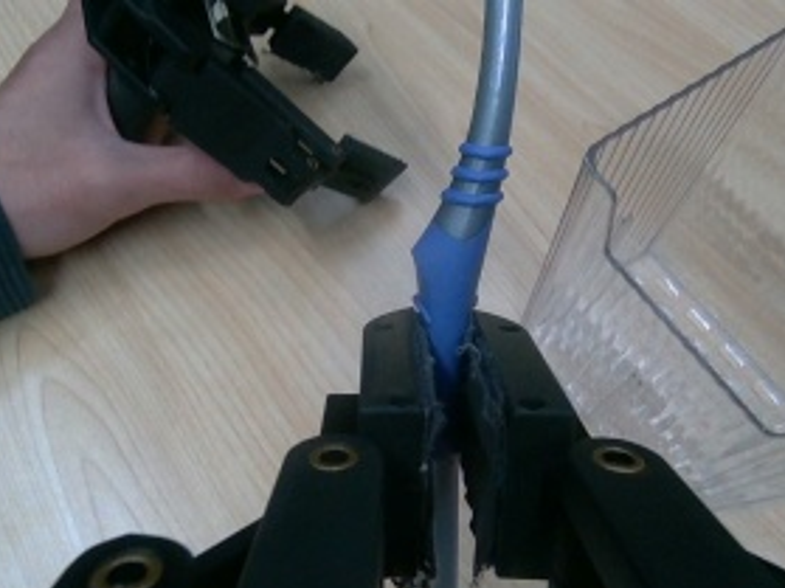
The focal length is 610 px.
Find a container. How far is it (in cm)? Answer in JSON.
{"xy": [749, 316], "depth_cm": 26.7}
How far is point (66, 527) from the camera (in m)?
0.22
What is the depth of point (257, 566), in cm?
5.6
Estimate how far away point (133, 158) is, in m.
0.23
